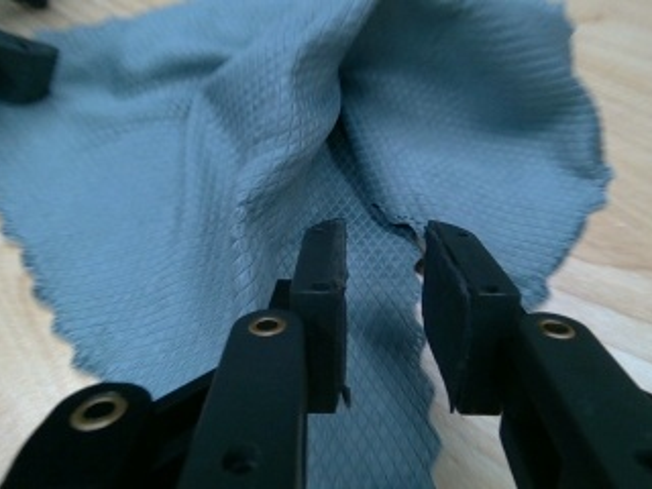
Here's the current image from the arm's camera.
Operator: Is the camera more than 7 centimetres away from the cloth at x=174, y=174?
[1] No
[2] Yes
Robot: 2
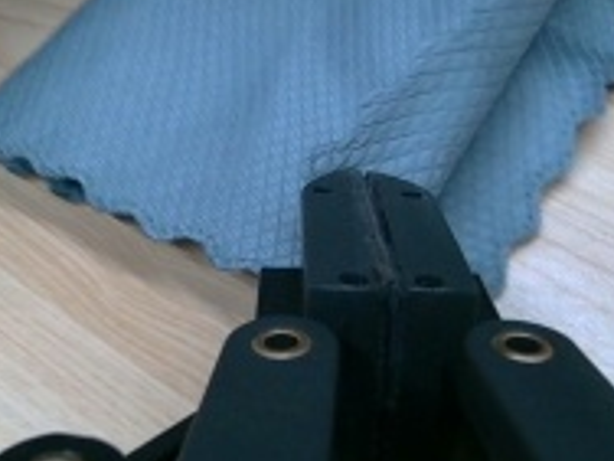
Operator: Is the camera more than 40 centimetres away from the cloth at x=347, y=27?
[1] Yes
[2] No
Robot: 2
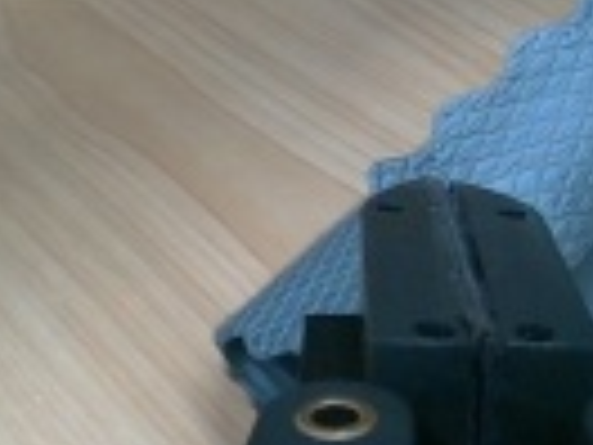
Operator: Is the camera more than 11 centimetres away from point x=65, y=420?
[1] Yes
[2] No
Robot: 1
